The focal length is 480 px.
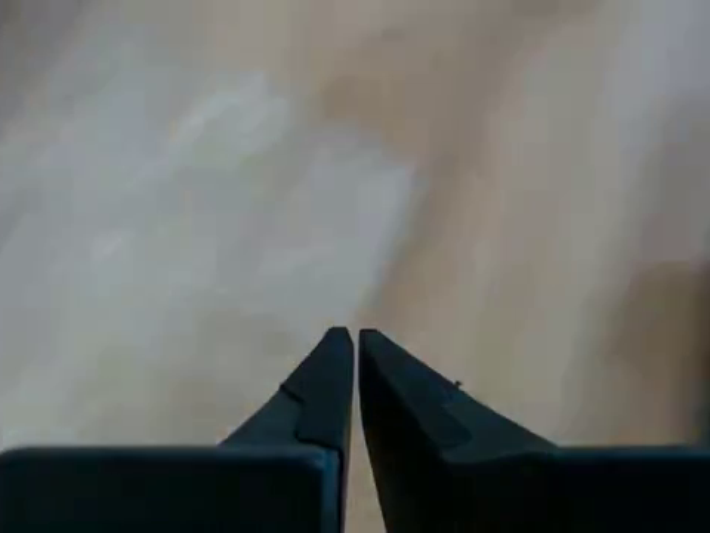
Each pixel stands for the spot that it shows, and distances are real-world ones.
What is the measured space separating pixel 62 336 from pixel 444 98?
15.6cm

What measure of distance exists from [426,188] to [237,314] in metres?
0.081

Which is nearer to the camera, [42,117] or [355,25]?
[42,117]

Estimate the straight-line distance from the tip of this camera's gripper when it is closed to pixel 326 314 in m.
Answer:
0.052

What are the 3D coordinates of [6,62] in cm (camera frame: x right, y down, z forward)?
(-11.2, -6.5, 14.4)

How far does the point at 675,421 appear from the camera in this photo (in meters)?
0.192

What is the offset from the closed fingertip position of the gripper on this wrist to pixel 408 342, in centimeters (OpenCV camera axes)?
(1.8, 0.6, 5.8)

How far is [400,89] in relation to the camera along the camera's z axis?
0.589ft

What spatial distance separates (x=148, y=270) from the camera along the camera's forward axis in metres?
0.147

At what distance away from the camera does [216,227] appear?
15.5 cm

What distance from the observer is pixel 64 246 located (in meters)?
0.142

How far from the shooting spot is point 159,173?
0.500 feet

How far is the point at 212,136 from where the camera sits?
15.9 cm

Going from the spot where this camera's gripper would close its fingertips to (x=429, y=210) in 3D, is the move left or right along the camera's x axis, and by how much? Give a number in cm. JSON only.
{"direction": "right", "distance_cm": 2.6}

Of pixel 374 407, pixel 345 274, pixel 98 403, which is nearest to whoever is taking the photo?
pixel 374 407

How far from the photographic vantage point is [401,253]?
171 mm

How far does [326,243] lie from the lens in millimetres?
164

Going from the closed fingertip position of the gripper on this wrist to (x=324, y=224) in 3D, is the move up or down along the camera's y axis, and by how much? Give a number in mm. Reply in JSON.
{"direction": "up", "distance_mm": 34}

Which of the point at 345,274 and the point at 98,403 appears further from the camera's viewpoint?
the point at 345,274

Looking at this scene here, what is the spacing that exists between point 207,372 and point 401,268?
74 mm

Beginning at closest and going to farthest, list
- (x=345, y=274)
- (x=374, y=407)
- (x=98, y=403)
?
(x=374, y=407), (x=98, y=403), (x=345, y=274)

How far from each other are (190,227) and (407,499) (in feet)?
0.371

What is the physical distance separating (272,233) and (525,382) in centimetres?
10.5

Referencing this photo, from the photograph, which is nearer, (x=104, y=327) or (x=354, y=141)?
(x=104, y=327)

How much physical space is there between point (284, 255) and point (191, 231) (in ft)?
0.103

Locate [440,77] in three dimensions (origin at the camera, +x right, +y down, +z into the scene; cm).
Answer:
(3.2, -7.1, 18.5)

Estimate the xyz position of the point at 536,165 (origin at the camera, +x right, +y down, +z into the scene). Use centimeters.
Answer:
(6.9, -3.9, 19.1)
